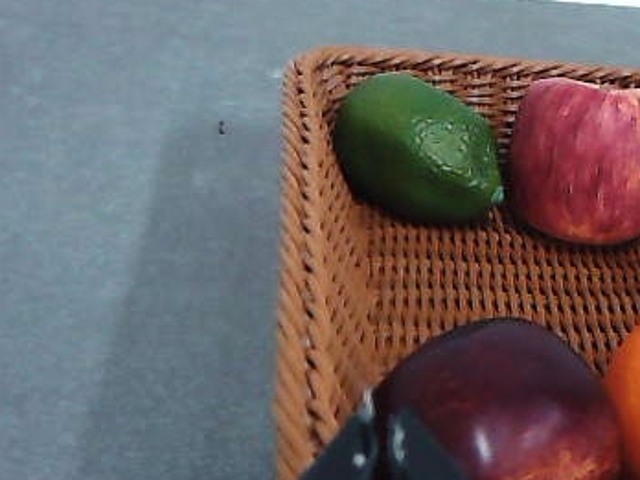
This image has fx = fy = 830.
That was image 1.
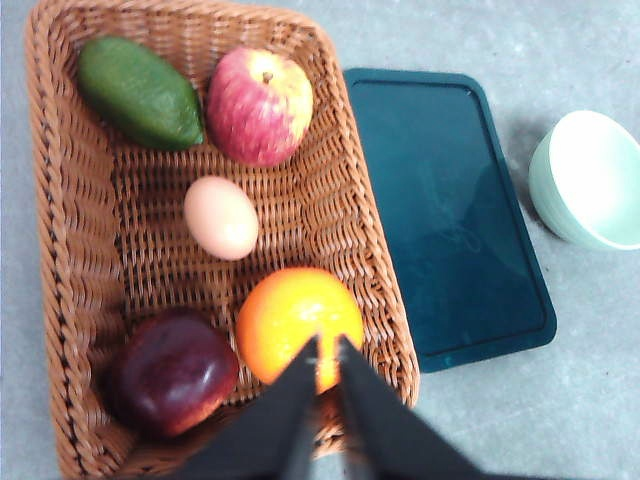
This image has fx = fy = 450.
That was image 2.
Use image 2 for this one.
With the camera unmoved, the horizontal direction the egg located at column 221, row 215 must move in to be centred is right.
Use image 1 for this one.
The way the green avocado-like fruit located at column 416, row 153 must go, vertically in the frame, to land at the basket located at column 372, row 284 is down.
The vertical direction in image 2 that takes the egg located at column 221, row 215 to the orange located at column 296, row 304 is down.
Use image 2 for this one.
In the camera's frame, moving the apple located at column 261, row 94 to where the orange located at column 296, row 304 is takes 2 cm to the right, 13 cm down and 2 cm back.
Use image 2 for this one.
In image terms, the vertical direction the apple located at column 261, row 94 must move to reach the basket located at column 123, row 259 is down.
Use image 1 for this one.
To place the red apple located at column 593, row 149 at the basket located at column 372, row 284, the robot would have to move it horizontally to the left in the image.
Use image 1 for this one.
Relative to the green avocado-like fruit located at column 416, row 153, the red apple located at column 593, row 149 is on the right in the image.
